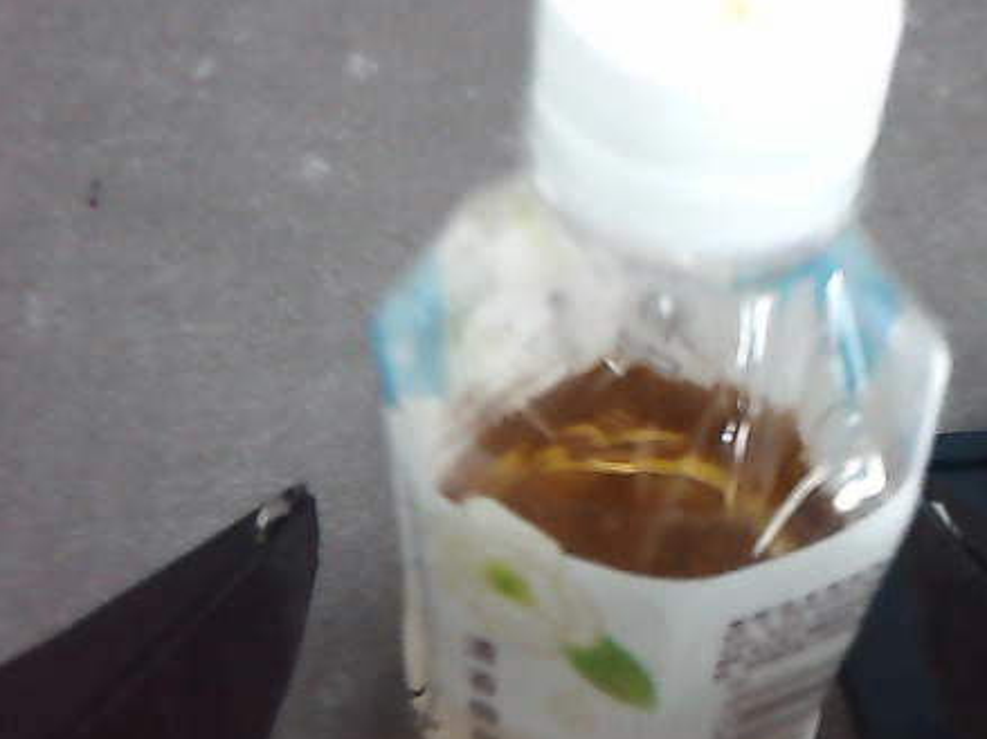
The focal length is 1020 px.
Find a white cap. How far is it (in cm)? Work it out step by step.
Position in the image: (716, 23)
Edge pixels: (534, 63), (886, 81)
Size in pixels = sqrt((886 - 534)^2 + (81 - 63)^2) = 352 px
Actual size ≈ 4.6 cm
Depth = focal length * actual size / size in pixels = 1020 * 4.6 / 352 = 13.3 cm
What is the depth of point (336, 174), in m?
0.402
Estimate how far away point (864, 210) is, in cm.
40.6
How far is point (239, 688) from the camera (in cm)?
10.1
